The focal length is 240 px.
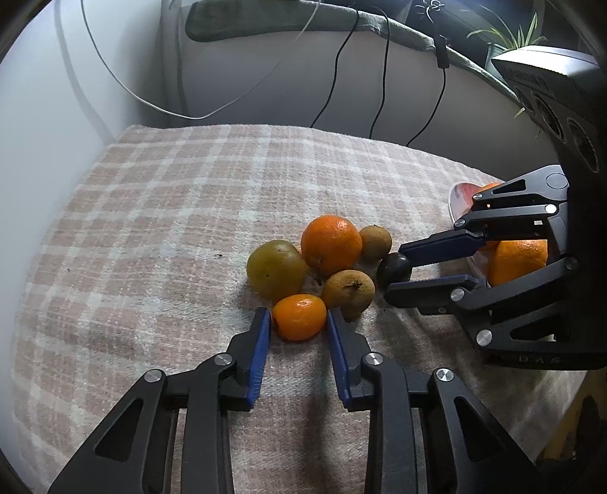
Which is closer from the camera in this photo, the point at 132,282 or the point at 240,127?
the point at 132,282

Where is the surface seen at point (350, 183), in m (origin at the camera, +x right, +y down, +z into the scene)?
(0.045, -0.060, 0.216)

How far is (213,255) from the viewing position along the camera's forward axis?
143mm

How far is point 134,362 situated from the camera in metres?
0.091

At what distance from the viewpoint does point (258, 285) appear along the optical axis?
4.84 inches

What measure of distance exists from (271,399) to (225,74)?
1.484ft

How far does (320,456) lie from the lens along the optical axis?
0.081 m

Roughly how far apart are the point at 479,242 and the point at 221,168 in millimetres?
213

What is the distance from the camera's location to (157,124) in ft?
1.094

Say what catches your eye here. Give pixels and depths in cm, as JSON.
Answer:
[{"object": "small orange fruit", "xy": [299, 317], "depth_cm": 11.0}, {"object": "green fruit", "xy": [276, 270], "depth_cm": 12.0}, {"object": "table", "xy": [150, 213], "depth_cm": 15.7}]

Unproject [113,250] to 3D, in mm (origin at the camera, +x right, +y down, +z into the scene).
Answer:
(-137, 1, 131)

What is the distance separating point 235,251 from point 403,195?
0.171 meters

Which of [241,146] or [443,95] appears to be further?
[443,95]

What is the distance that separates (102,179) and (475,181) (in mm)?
498

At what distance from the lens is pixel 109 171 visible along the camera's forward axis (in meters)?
0.180

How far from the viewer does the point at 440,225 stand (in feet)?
0.658

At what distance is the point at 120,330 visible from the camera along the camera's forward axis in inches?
3.89

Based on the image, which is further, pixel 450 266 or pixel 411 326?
pixel 450 266
